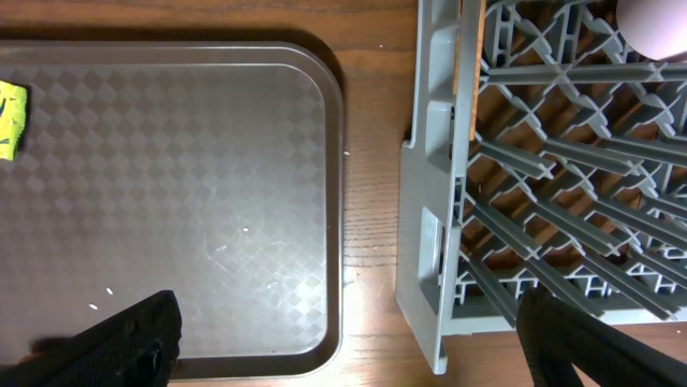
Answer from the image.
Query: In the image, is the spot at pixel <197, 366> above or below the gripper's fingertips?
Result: The spot at pixel <197, 366> appears below the gripper's fingertips in the image.
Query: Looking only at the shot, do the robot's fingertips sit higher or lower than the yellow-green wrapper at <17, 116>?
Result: In the shot, the robot's fingertips appear lower than the yellow-green wrapper at <17, 116>.
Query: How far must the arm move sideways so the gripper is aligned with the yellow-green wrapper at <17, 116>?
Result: Approximately 242 millimeters to the left.
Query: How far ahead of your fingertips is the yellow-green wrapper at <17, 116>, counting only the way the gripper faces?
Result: The yellow-green wrapper at <17, 116> is 184 millimeters ahead.
